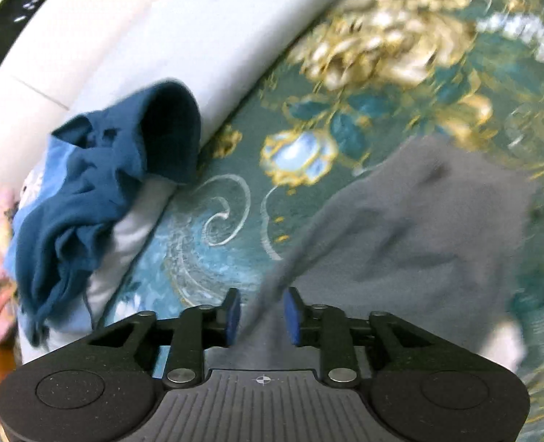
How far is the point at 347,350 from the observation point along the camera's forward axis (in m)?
0.066

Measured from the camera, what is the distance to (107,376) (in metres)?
0.048

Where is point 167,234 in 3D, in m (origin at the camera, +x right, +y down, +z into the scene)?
(-0.135, 0.017, 0.333)

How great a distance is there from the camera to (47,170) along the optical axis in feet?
1.345

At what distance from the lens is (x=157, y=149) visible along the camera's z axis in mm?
293

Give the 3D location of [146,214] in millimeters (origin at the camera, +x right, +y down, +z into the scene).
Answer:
(-164, -10, 332)

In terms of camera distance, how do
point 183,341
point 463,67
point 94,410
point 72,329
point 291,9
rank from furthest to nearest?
point 72,329, point 291,9, point 463,67, point 183,341, point 94,410

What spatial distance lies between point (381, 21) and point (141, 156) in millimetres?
342

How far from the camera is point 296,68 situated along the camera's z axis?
1.010ft

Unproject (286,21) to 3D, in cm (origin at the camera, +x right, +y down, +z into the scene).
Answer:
(2.3, -27.7, 30.2)

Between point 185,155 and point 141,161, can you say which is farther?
point 185,155

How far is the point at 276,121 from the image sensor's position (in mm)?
297

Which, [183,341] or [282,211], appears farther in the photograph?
[282,211]

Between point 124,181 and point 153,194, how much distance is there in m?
0.055

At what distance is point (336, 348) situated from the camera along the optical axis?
0.224 ft

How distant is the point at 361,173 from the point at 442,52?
0.187 m

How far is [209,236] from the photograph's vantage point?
296 mm

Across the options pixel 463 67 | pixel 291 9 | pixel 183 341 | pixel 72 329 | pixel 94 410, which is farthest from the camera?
pixel 72 329

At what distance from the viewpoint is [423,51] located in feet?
0.746

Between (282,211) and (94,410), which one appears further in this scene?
(282,211)

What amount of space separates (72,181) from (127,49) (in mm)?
574

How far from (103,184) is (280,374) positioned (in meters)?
0.351

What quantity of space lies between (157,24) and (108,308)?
2.466ft
